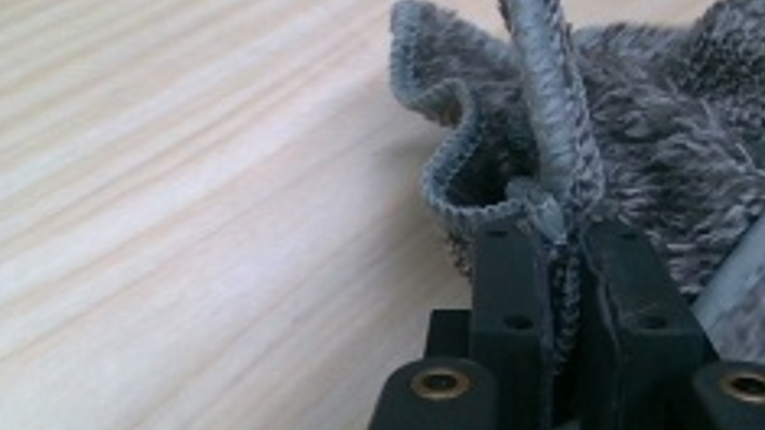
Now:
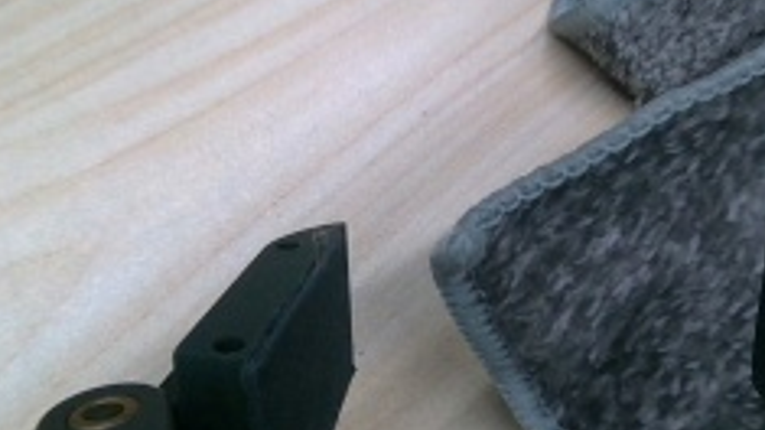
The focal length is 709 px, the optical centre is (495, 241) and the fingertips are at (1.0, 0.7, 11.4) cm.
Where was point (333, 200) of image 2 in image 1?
[193, 425]
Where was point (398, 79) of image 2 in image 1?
[271, 281]
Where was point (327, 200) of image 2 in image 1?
[185, 426]
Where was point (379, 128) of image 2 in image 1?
[247, 338]
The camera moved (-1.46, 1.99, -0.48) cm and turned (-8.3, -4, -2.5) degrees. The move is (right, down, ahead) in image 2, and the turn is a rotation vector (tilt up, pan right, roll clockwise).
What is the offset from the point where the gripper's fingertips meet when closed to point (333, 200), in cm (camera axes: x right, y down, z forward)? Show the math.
Match in image 1: (193, 425)
Lens distortion: small
With the camera's turn undone = (193, 425) rotated by (8.3, 4, 2.5) degrees = (251, 304)
Shift in y = 304 - 200 = 104 px
Pixels from centre = 304 - 241 = 63 px
Depth = (focal length × move down - pixels from centre × move ahead) / shift = (709 × 1.99 - 63 × (-0.48)) / 104 = (1410.91 - (-30.24)) / 104 = 1441.15 / 104 = 13.9 cm
Right of the camera = (x - centre x) × depth / focal length = (333 - 495) × 13.9 / 709 = -3.2 cm
Down from the camera = (y - centre y) × depth / focal length = (200 - 241) × 13.9 / 709 = -0.8 cm
Offset = (right, down, depth) - fingertips = (-3.2, -0.8, 13.9) - (1.0, 0.7, 11.4) = (-4.2, -1.5, 2.5) cm
Between the fingers? no
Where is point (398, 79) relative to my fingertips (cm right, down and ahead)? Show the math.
Match in image 1: (271, 281)
Lens distortion: small
With the camera's turn undone = (271, 281) rotated by (8.3, 4, 2.5) degrees = (325, 170)
Shift in y = 170 - 79 = 91 px
Pixels from centre = 170 - 241 = -71 px
Depth = (focal length × move down - pixels from centre × move ahead) / shift = (709 × 1.99 - (-71) × (-0.48)) / 91 = (1410.91 - 34.08) / 91 = 1376.83 / 91 = 15.1 cm
Right of the camera = (x - centre x) × depth / focal length = (398 - 495) × 15.1 / 709 = -2.1 cm
Down from the camera = (y - centre y) × depth / focal length = (79 - 241) × 15.1 / 709 = -3.5 cm
Offset = (right, down, depth) - fingertips = (-2.1, -3.5, 15.1) - (1.0, 0.7, 11.4) = (-3.1, -4.2, 3.7) cm
Between the fingers? no
